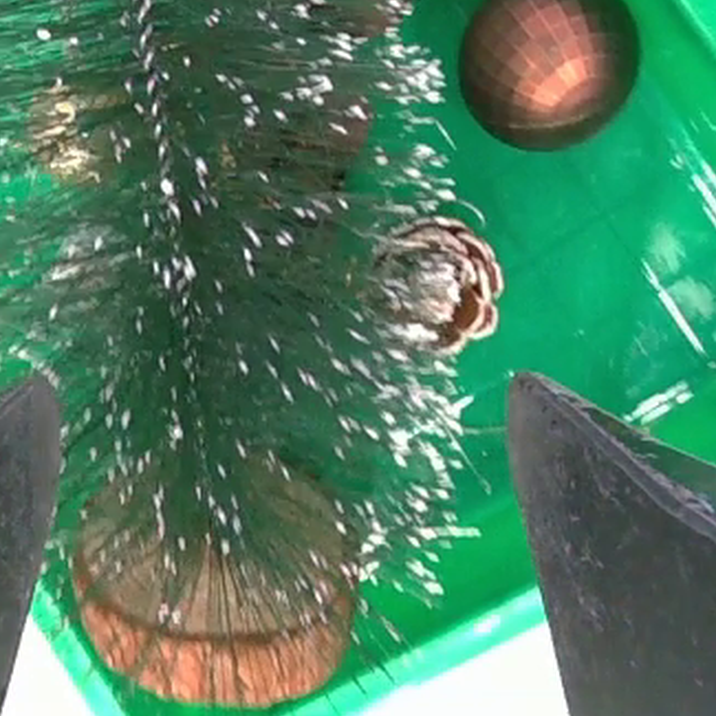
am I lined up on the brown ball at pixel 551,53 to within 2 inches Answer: no
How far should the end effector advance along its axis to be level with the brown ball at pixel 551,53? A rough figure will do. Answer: 4 inches
